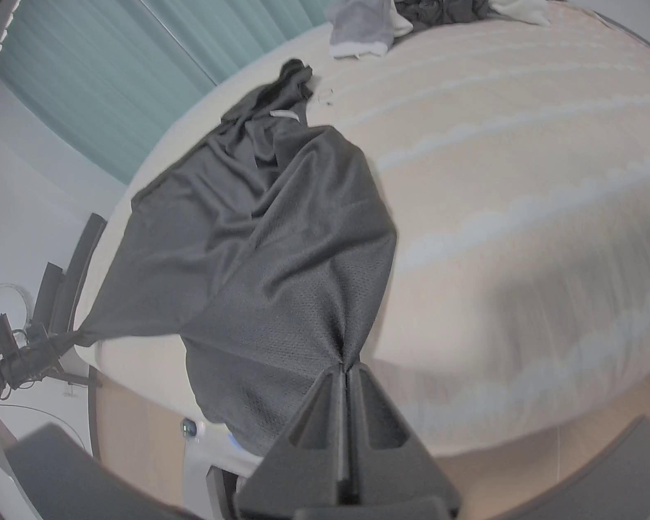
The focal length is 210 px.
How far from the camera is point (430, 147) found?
126mm

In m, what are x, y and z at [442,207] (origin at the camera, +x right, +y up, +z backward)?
(0.064, 0.029, -0.105)

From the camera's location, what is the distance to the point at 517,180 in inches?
3.49

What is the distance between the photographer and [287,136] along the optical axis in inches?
6.22

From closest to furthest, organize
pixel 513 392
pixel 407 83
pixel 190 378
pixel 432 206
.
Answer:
pixel 513 392 < pixel 432 206 < pixel 190 378 < pixel 407 83

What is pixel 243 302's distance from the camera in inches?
5.10

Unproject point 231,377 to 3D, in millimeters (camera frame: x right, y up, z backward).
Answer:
(-59, -72, -118)

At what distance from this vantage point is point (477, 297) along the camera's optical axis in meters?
0.082

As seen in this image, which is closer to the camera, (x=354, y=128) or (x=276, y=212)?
(x=276, y=212)

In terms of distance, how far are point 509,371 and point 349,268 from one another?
0.088 metres

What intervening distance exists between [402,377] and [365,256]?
0.197 ft

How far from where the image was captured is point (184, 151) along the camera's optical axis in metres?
0.441

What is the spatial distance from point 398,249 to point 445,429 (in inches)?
3.56

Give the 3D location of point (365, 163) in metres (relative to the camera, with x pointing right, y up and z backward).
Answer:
(0.027, 0.066, -0.136)

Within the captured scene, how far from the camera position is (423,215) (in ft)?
0.357

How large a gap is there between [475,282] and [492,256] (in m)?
0.016

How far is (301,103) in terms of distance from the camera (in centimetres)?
23.0

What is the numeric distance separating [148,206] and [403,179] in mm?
489

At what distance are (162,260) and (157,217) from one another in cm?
14.9

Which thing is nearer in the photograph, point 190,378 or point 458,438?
point 458,438

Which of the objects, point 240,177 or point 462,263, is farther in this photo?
point 240,177

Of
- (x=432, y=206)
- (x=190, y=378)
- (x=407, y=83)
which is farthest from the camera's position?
(x=407, y=83)

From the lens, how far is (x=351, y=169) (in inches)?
5.13
